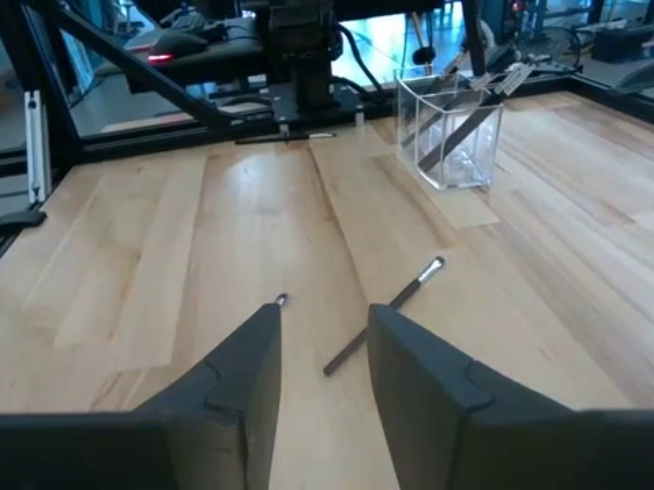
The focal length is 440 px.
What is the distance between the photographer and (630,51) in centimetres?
363.8

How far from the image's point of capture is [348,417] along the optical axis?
0.242m

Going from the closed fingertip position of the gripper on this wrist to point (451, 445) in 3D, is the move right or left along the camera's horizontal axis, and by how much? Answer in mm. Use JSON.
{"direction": "right", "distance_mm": 18}

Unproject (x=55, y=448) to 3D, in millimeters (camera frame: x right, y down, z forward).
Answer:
(-21, 16, 33)

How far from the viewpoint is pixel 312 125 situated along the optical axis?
2.028 feet

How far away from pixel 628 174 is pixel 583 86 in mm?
257

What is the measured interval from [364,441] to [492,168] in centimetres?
32.3

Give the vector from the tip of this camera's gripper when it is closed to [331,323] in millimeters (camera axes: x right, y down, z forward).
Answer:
(2, 34, 194)

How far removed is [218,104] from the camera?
70.8 cm

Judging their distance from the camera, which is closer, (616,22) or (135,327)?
(135,327)

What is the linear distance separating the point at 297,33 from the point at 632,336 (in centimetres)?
47.8

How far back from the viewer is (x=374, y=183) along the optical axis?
1.552ft

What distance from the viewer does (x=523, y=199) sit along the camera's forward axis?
0.421m

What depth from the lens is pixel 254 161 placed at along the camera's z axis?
55.2cm

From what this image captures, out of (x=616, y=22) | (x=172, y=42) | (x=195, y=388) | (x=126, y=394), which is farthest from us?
(x=616, y=22)

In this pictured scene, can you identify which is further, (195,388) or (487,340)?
(487,340)

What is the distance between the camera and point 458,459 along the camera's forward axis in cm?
6.5

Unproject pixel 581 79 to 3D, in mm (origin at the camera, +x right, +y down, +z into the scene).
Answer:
(351, -230, 648)

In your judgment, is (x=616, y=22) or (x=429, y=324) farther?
(x=616, y=22)

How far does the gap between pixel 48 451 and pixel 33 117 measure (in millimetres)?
635

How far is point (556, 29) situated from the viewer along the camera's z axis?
12.065 ft

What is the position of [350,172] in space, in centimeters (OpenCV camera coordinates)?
(2.5, -8.1, 50.0)

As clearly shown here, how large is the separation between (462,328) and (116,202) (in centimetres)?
39.5

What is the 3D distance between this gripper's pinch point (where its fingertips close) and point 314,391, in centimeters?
16.3

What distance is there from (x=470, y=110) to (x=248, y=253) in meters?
0.237

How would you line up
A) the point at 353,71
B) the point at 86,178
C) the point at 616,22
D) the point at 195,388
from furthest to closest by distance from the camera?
1. the point at 616,22
2. the point at 353,71
3. the point at 86,178
4. the point at 195,388

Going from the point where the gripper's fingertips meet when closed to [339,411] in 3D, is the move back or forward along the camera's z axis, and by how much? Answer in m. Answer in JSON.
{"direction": "forward", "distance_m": 0.136}
